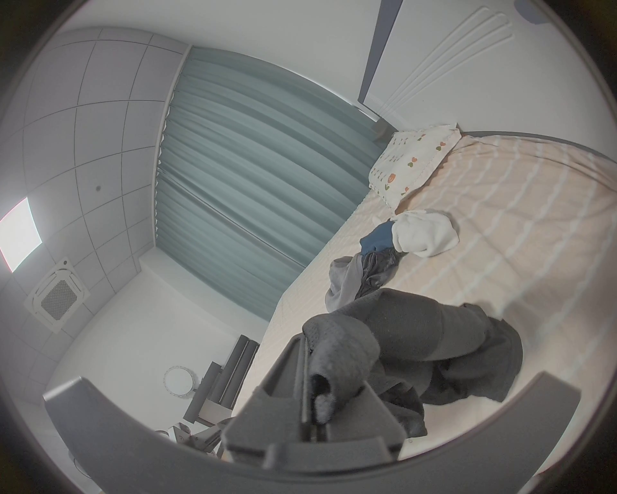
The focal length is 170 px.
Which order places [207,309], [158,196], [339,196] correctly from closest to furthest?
[339,196], [158,196], [207,309]

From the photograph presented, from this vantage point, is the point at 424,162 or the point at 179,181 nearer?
the point at 424,162

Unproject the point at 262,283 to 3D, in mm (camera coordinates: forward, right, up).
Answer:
(2463, -699, -552)

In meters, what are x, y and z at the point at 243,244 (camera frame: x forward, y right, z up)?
(2.132, -0.871, 0.041)

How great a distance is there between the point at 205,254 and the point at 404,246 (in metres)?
2.777

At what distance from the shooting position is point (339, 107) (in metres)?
1.164

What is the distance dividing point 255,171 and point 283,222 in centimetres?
62.5

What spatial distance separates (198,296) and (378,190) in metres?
3.141

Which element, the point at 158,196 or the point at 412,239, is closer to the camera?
the point at 412,239

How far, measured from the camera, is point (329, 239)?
6.059 feet

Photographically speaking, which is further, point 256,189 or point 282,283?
point 282,283

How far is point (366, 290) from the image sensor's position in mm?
502

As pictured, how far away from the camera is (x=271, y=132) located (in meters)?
1.362

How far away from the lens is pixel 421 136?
519mm

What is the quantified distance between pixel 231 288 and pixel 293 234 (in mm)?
1671

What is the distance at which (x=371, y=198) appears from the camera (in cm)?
103.9

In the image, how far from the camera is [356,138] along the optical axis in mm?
1275

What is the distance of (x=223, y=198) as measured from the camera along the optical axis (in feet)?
5.982

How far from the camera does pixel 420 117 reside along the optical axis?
1.737ft

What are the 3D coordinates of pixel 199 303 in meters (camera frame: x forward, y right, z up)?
(2.513, -1.911, -0.975)

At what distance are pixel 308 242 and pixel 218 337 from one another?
2460 millimetres

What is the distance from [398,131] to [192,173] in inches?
87.39

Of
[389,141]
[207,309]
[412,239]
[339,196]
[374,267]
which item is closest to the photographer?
[412,239]
